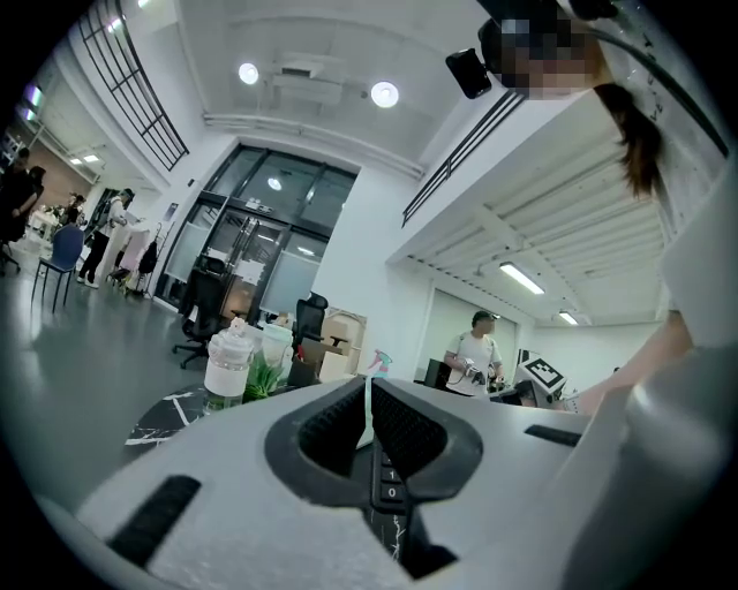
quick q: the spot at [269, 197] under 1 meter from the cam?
No.
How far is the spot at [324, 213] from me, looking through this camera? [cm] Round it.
Around 353 centimeters.
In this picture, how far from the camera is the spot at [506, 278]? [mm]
Roughly 2936 millimeters from the viewpoint.
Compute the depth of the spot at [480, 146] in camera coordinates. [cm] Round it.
130 centimeters from the camera.
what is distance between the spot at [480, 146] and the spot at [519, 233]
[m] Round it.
That's roughly 1.20 meters.
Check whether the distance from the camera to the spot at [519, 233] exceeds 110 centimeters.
Yes.
